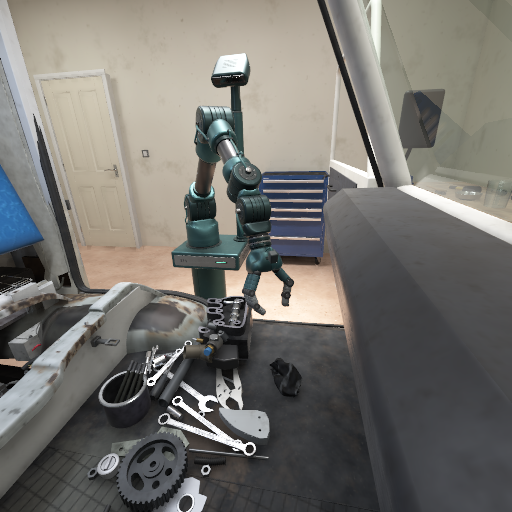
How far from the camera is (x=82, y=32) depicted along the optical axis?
289.6 cm

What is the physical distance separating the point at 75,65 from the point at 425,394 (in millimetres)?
4214

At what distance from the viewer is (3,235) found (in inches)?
33.73

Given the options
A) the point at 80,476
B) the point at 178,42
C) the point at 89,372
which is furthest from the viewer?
the point at 178,42

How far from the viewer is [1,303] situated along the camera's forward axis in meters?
0.812

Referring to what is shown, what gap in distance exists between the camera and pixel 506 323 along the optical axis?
17.6 cm

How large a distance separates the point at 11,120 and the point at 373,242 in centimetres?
119.0

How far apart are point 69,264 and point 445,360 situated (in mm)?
1199

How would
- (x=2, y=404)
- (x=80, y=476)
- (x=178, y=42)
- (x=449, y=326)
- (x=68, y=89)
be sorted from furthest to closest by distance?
(x=68, y=89) → (x=178, y=42) → (x=80, y=476) → (x=2, y=404) → (x=449, y=326)

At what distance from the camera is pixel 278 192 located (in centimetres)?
267.3

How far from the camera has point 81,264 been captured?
1090mm

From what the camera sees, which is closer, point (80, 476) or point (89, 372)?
point (80, 476)

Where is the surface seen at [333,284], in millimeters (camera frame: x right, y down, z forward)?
(740, 272, 2575)

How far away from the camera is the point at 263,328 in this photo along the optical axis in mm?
955

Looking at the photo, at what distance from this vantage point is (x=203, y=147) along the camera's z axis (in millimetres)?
896

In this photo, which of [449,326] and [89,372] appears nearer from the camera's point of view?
[449,326]

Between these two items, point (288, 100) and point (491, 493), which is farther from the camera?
point (288, 100)

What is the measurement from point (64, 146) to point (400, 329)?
419.8cm

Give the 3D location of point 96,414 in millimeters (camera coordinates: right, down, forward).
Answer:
(-390, 388, 660)

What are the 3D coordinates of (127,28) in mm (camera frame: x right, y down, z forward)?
(-1338, -2368, 2807)

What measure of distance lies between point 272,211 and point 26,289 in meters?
2.197

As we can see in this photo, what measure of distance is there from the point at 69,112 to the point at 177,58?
1.442 meters

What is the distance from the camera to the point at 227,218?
339.5 centimetres
